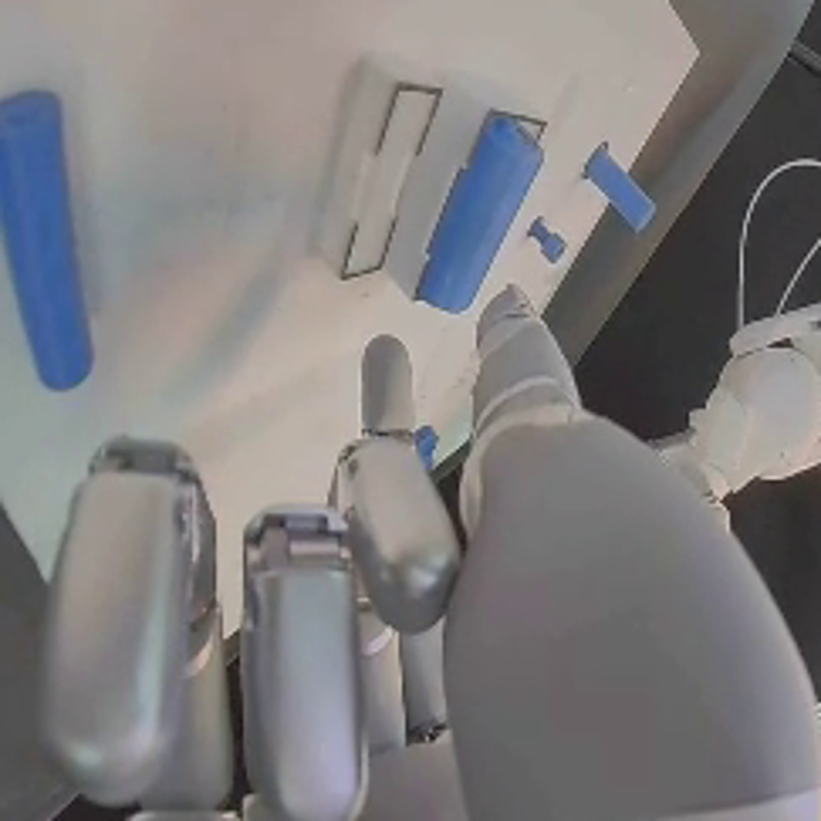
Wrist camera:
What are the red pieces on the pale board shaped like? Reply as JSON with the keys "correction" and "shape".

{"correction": "The pieces on the board are blue, not red.", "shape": "Some are long and rod-like, and others are small and short."}

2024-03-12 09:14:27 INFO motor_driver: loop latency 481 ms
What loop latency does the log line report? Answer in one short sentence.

The log line reports a loop latency of 481 ms.

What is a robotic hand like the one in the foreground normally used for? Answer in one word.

Grasping

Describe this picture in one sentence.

A grey robotic hand reaches over a pale board holding several blue pieces, with part of a white robot-like device visible at the right.

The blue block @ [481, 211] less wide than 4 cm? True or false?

true

